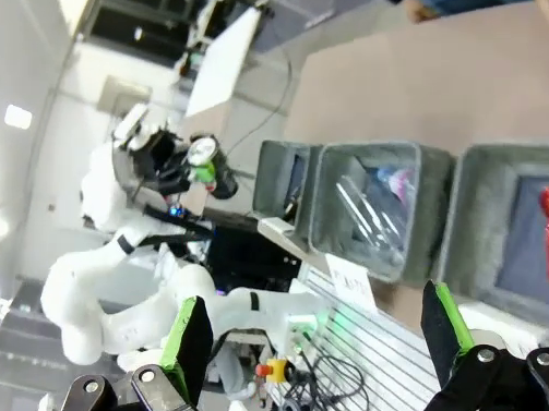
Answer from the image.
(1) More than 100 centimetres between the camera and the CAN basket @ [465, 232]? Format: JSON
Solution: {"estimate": false}
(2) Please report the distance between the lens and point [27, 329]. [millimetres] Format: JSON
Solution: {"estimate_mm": 3887}
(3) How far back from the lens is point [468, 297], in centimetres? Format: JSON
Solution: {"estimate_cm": 50.6}
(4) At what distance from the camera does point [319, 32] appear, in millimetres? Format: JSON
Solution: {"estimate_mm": 3034}
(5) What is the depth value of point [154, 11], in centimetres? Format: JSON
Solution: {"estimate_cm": 580.6}
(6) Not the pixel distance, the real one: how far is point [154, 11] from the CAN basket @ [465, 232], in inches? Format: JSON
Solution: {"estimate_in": 259.6}
